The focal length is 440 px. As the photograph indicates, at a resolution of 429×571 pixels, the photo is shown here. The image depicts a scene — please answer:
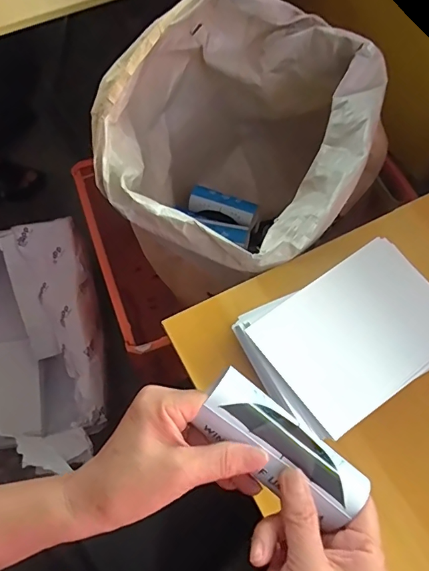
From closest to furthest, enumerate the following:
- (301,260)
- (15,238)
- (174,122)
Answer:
1. (301,260)
2. (174,122)
3. (15,238)

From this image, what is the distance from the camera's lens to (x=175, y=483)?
266mm

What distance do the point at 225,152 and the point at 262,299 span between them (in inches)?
19.49

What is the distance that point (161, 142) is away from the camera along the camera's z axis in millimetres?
735

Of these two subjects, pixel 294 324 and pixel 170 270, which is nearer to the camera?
pixel 294 324

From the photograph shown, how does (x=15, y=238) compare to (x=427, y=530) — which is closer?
(x=427, y=530)

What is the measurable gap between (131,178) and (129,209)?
5.3 cm

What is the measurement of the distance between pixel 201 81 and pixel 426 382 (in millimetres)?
586

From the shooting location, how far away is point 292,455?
283 millimetres

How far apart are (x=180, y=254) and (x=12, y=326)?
0.489 m

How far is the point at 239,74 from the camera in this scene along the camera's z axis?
2.128ft

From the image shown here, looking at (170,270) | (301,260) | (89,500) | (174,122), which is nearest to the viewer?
(89,500)

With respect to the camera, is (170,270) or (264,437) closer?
(264,437)

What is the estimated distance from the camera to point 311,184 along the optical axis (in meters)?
0.563

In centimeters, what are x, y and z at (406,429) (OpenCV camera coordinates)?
(18.0, 13.5, 41.4)

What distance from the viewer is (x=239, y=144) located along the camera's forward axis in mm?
861

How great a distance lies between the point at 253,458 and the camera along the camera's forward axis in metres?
0.277

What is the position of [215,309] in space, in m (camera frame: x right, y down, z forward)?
(0.001, 0.024, 0.445)

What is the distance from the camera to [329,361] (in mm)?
401

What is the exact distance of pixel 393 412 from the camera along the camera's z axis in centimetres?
41.9

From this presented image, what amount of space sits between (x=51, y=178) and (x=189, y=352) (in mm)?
972

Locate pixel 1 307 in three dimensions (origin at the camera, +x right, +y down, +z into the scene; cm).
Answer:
(-44.0, 4.6, 91.5)

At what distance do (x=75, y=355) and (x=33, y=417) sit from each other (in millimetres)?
188
